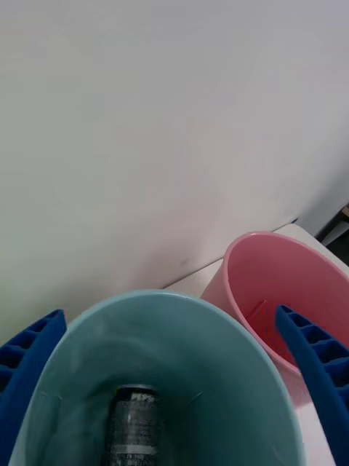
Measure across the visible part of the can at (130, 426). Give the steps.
Real size ≈ 5.5 cm
Edge pixels: (106, 423), (161, 430)
Size in pixels = sqrt((161 - 106)^2 + (430 - 423)^2) = 55 px
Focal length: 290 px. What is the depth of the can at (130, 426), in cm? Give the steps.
Depth = focal length * real size / size in pixels = 290 * 5.5 / 55 = 29.0 cm
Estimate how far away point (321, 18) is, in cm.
28.9
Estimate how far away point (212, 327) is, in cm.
23.2
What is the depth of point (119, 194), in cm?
28.1
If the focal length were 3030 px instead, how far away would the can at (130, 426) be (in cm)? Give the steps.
Depth = focal length * real size / size in pixels = 3030 * 5.5 / 55 = 303.0 cm
